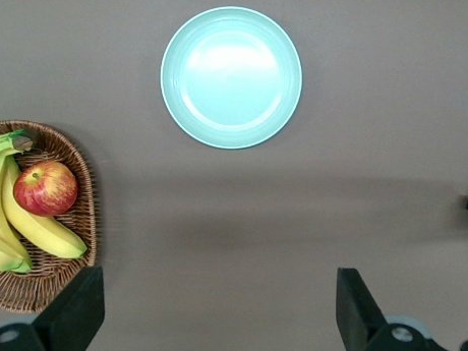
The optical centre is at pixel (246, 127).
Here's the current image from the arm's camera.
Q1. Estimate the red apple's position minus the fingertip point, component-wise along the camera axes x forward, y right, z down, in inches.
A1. [13.8, -10.0, 0.8]

